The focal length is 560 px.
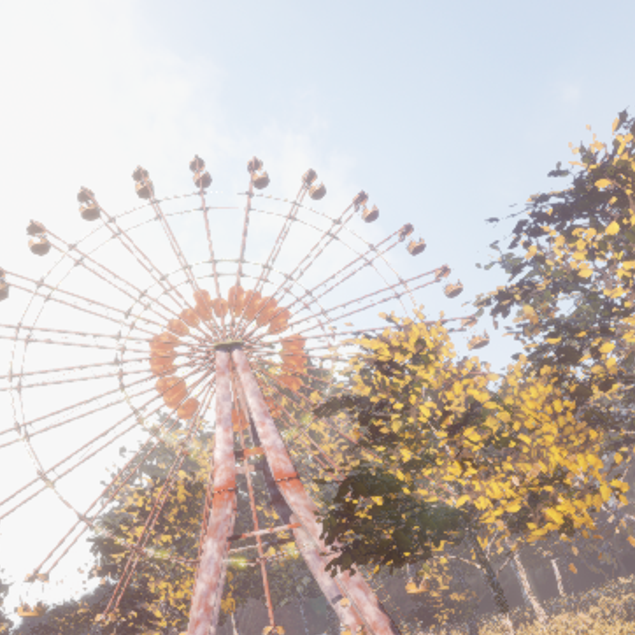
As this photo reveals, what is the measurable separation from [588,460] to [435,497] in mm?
6942

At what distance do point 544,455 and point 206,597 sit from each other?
21.0 metres

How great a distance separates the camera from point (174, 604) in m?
41.2

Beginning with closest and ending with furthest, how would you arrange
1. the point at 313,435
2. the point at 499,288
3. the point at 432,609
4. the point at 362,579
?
1. the point at 362,579
2. the point at 499,288
3. the point at 432,609
4. the point at 313,435

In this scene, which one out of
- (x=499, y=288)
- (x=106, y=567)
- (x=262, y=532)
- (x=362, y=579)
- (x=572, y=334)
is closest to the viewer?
(x=572, y=334)

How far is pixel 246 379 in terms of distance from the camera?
4174 centimetres

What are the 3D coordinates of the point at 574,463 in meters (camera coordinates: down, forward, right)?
(6.87, 25.49, 11.64)

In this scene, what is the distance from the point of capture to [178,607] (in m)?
41.0

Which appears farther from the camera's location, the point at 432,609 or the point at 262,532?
the point at 432,609

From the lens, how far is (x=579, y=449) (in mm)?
25321

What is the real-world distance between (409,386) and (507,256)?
14.5 metres

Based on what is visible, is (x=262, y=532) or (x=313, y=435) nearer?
(x=262, y=532)

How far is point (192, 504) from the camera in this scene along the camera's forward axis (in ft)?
162

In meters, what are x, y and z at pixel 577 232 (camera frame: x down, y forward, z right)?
(-5.06, 37.83, 16.57)

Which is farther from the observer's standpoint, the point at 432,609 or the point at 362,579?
the point at 432,609

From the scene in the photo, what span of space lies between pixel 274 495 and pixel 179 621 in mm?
13692

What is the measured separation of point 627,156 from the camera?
40.3m

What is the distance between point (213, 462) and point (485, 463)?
62.5ft

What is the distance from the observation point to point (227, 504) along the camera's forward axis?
3549cm

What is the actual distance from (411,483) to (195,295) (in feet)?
93.5

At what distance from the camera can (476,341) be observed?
48.6 metres

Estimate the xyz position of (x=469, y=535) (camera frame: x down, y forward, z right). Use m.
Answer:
(10.09, 24.80, 6.86)

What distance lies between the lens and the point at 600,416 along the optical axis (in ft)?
115
